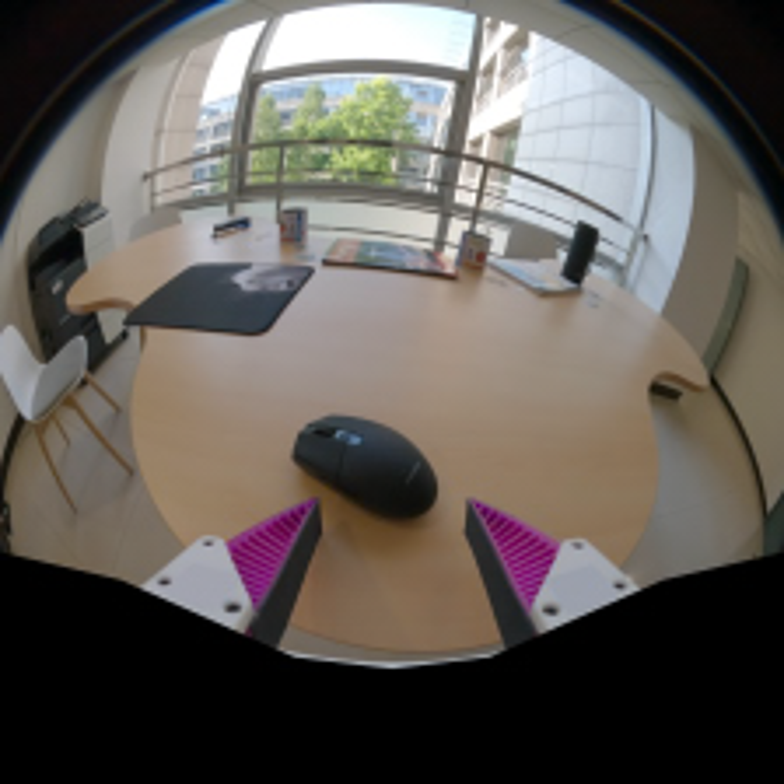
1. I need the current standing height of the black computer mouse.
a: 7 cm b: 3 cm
b
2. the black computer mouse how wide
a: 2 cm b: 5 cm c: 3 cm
b
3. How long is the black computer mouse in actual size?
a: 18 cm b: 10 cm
b
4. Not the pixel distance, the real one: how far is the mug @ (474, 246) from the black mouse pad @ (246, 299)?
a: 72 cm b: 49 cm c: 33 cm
b
